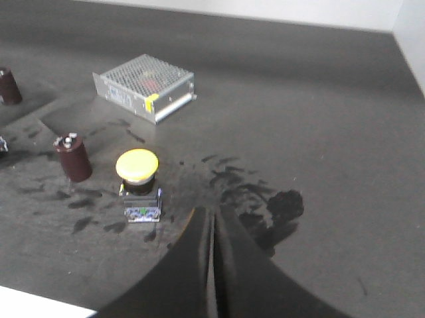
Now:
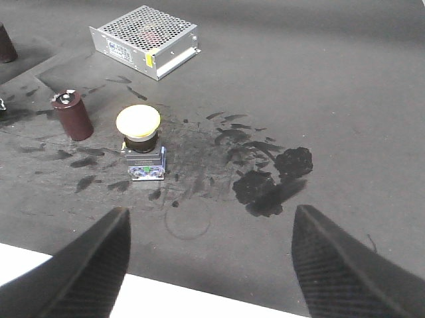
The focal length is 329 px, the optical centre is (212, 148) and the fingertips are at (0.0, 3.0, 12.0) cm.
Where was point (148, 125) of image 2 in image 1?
[146, 169]
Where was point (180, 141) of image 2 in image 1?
[176, 183]
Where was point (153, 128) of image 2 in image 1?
[150, 171]
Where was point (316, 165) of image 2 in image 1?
[307, 208]
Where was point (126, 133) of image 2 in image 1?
[125, 177]
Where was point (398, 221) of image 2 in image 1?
[387, 265]
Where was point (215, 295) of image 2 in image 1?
out of view
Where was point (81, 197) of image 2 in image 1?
[77, 238]
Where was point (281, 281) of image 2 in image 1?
out of view
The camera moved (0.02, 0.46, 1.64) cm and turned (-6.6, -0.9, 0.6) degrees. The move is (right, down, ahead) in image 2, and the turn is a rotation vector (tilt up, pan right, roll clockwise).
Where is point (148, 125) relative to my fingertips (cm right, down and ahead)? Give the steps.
Match in image 1: (146, 169)
Lens distortion: small
With the camera's turn undone = (146, 169) rotated by (6.6, 0.9, -0.6) degrees = (151, 132)
Parallax in y = 132 - 125 = 7 px, too small to triangulate
Depth by eye ≈ 29.0 cm
Right of the camera = (x - centre x) * depth / focal length = (148 - 212) * 29.0 / 329 = -5.6 cm
Down from the camera = (y - centre y) * depth / focal length = (125 - 148) * 29.0 / 329 = -2.0 cm
From the fingertips = (right, down, depth) - fingertips = (-5.6, -2.0, 29.0) - (0.0, 3.0, 12.0) = (-5.6, -5.0, 17.0) cm
Would the fingertips close on that exact spot? no
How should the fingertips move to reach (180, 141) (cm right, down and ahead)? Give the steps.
Match in image 1: (176, 183)
Lens distortion: small
With the camera's turn undone = (176, 183) rotated by (6.6, 0.9, -0.6) degrees = (182, 145)
Parallax in y = 145 - 141 = 4 px, too small to triangulate
Depth by eye ≈ 37.8 cm
Right of the camera = (x - centre x) * depth / focal length = (180 - 212) * 37.8 / 329 = -3.7 cm
Down from the camera = (y - centre y) * depth / focal length = (141 - 148) * 37.8 / 329 = -0.8 cm
From the fingertips = (right, down, depth) - fingertips = (-3.7, -0.8, 37.8) - (0.0, 3.0, 12.0) = (-3.7, -3.8, 25.8) cm
Would the fingertips close on that exact spot? no
